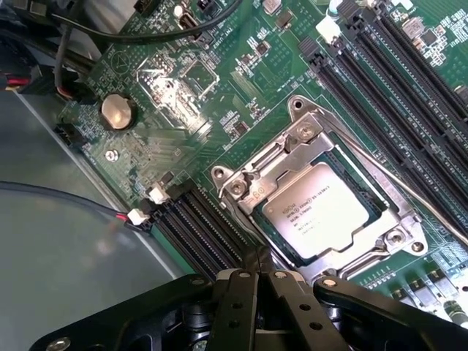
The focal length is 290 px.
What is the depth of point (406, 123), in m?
0.133
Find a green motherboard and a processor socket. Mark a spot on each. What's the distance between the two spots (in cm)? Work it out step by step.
Green motherboard: pixel (239, 73), depth ~ 15.0 cm
Processor socket: pixel (316, 212), depth ~ 14.9 cm
Offset in the image plane ~ 8.3 cm
Depth offset = 15.0 - 14.9 = 0.1 cm
Straight-line distance = sqrt(offset in the image plane**2 + depth offset**2) = sqrt(8.3**2 + 0.1**2) = 8.3 cm
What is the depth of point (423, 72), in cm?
12.8
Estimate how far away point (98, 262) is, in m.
0.147
